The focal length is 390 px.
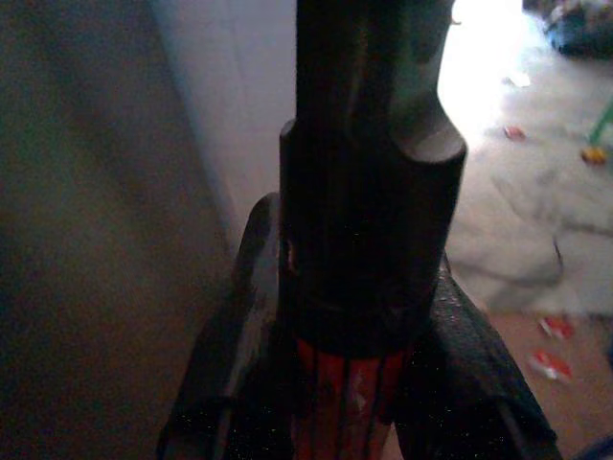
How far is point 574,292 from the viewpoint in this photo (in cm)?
105.0

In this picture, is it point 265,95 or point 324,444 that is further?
point 265,95

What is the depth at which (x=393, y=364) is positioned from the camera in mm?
60

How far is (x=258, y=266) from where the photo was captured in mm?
70

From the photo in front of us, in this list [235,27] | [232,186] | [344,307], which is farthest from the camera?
[232,186]

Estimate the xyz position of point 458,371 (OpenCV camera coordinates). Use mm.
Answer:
(21, 21, 56)

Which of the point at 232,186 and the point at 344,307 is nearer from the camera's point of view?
the point at 344,307

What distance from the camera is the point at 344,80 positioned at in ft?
0.174

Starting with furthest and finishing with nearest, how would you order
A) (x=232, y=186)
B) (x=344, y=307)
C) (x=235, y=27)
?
1. (x=232, y=186)
2. (x=235, y=27)
3. (x=344, y=307)

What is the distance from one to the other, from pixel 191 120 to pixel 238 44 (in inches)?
7.59

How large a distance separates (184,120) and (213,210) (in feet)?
0.642

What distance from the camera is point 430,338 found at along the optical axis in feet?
0.201

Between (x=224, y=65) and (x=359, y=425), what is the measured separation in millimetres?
757

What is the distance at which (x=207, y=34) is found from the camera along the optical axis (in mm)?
696

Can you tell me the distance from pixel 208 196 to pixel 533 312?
866 millimetres

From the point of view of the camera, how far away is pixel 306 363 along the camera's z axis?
0.063 m

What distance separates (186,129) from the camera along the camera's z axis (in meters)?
0.704

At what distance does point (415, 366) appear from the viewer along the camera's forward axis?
63 millimetres

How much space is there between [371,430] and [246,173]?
2.720 feet

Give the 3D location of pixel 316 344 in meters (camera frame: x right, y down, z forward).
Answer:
(0.001, 0.018, 0.060)

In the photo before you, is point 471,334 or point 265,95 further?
point 265,95

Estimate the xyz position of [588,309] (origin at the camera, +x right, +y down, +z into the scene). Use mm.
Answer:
(719, 218, 1005)

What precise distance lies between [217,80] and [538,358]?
940 millimetres
